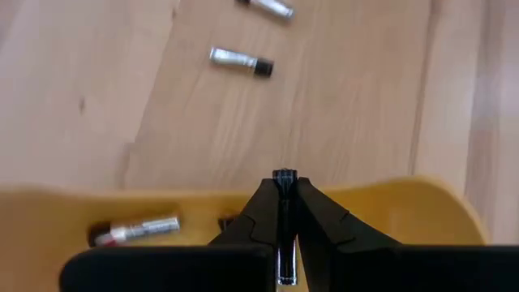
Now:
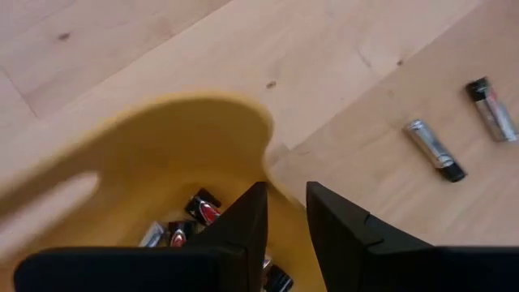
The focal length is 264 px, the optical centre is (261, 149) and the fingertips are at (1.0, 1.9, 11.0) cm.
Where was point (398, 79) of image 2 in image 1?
[181, 29]
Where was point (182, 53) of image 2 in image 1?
out of view
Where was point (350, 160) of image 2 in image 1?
[187, 113]
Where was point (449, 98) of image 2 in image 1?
[229, 16]
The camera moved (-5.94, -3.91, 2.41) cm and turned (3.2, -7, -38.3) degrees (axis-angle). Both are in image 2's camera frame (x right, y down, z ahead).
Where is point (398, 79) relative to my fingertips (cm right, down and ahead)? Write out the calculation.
Same point in image 1: (181, 29)
Lens distortion: small
Without the rotation = (181, 29) rotated by (-3.2, 7, 38.3) degrees = (297, 34)
Disparity in x = 297 − 398 = -101 px
Pixels from centre = 297 − 261 = 36 px
Depth = (focal length × move right − pixels from centre × move ahead) ÷ disparity = (264 × (-5.94) − 36 × 2.41) ÷ (-101) = (-1568.16 − 86.76) ÷ (-101) = -1654.92 ÷ (-101) = 16.4 cm
Right of the camera = (x − centre x) × depth ÷ focal length = (398 − 261) × 16.4 ÷ 264 = 8.5 cm
Down from the camera = (y − centre y) × depth ÷ focal length = (79 − 149) × 16.4 ÷ 264 = -4.3 cm
From the fingertips = (right, down, depth) − fingertips = (8.5, -4.3, 16.4) − (1.0, 1.9, 11.0) = (7.5, -6.2, 5.4) cm
Is that point where the fingertips would close? no
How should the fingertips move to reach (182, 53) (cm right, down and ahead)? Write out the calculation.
Same point in image 1: out of view, so can't triangulate
Estimated depth ≈ 14.7 cm
Right of the camera = (x − centre x) × depth ÷ focal length = (182 − 261) × 14.7 ÷ 264 = -4.4 cm
Down from the camera = (y − centre y) × depth ÷ focal length = (53 − 149) × 14.7 ÷ 264 = -5.3 cm
From the fingertips = (right, down, depth) − fingertips = (-4.4, -5.3, 14.7) − (1.0, 1.9, 11.0) = (-5.4, -7.2, 3.7) cm
Is that point where the fingertips would close? no
